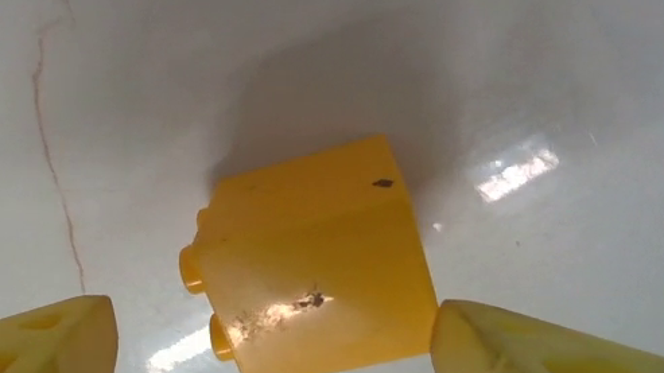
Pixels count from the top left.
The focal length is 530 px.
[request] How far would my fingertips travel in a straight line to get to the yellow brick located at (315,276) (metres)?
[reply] Around 0.012 metres.
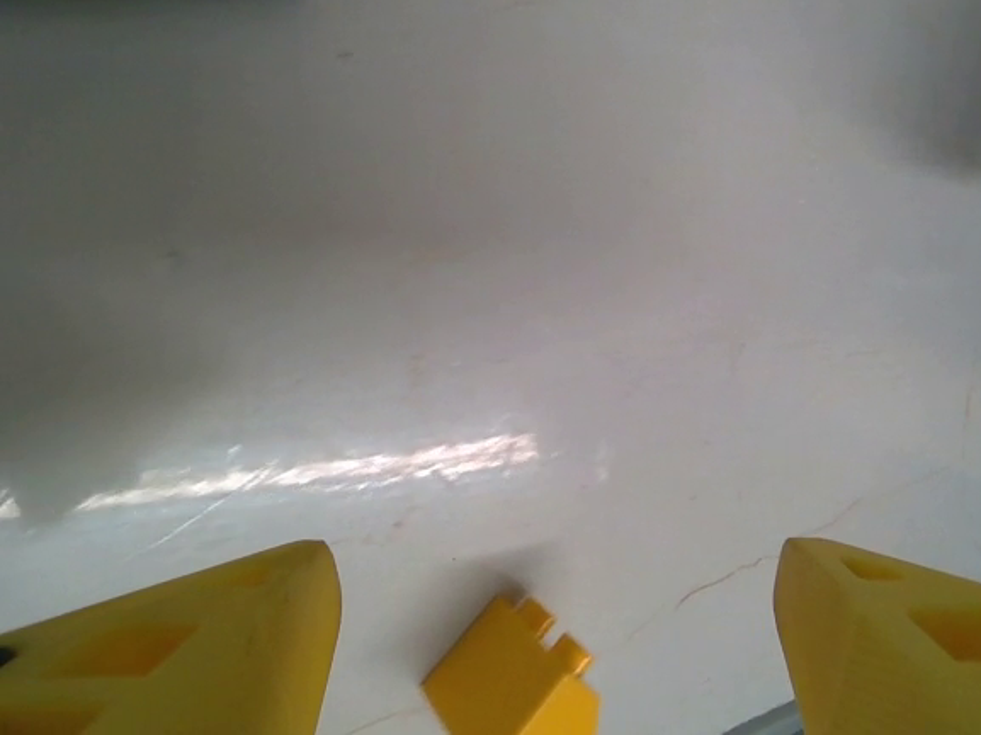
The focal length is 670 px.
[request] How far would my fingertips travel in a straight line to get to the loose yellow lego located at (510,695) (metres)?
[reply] Around 0.073 metres.
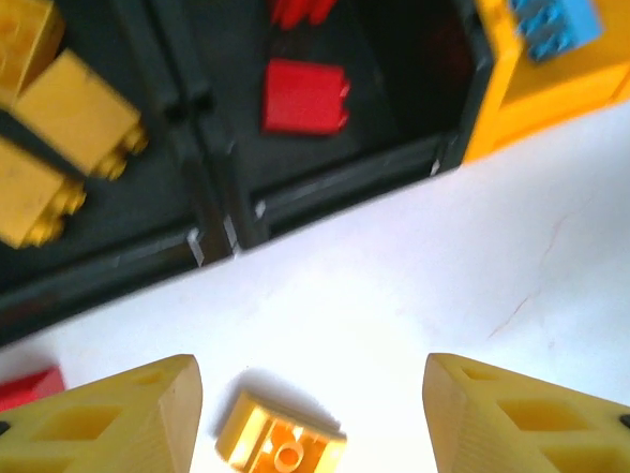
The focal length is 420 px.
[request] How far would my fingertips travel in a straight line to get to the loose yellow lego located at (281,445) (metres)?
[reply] Around 0.135 metres.
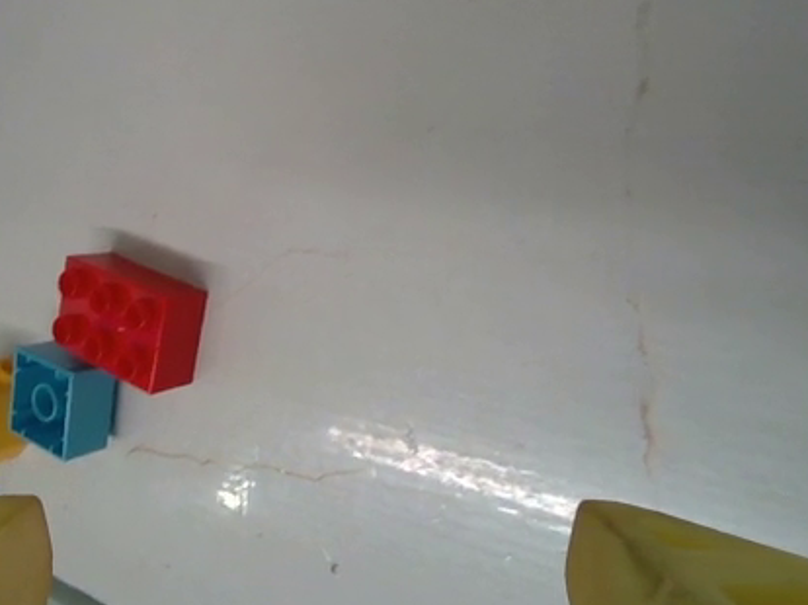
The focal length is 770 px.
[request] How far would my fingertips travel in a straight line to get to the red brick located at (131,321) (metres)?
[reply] Around 0.151 metres.
